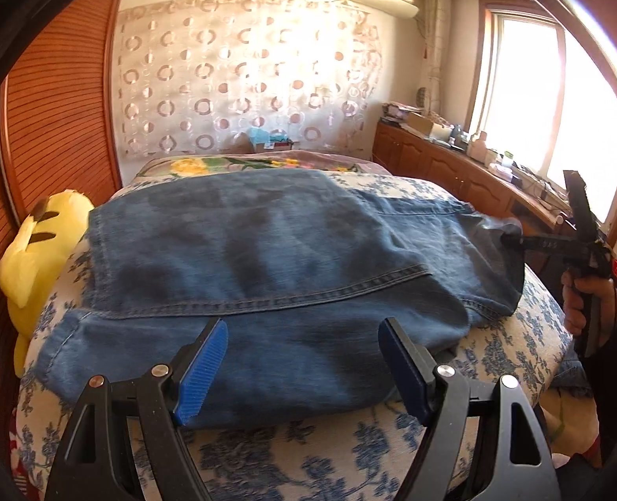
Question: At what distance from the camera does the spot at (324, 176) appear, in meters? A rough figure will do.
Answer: 0.28

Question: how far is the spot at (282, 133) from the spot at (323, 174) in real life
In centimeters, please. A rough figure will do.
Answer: 184

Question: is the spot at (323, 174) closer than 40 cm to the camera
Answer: yes

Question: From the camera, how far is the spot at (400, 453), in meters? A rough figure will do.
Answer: 0.10

